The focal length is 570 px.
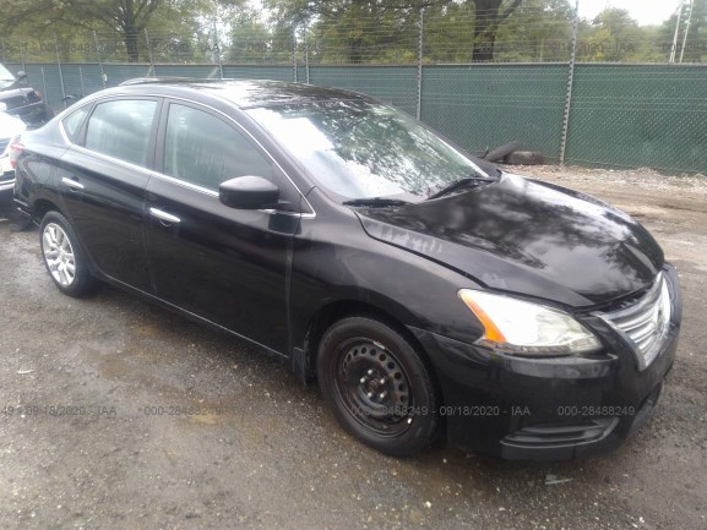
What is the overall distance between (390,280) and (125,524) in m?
1.50

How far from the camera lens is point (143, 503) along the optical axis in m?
2.44

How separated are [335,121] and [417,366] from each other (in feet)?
5.57

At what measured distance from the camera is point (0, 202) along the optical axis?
6.50 m

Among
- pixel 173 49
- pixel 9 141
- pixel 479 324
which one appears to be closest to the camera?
pixel 479 324

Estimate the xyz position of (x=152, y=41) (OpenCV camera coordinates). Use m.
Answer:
(-7.20, -8.03, 20.09)

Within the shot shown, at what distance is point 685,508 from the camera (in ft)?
7.94

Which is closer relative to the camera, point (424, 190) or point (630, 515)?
point (630, 515)

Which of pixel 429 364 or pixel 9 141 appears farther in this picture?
pixel 9 141

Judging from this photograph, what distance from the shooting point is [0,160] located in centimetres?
647

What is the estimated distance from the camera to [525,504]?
8.09 feet

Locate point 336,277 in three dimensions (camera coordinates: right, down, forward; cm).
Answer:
(-8, 6, 263)

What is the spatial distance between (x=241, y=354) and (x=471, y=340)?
1.88 metres

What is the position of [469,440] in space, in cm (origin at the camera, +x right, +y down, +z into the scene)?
(49, 74, 242)

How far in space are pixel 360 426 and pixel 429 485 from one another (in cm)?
43

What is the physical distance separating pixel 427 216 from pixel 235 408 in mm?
1490

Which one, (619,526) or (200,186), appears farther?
(200,186)

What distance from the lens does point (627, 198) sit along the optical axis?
816 centimetres

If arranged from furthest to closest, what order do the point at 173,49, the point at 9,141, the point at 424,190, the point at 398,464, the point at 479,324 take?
the point at 173,49 > the point at 9,141 > the point at 424,190 > the point at 398,464 > the point at 479,324

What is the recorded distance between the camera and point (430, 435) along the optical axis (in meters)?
2.52

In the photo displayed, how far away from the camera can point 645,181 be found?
9.44 meters

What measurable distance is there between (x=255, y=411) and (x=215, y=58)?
1448cm

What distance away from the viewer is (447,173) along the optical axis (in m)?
3.47
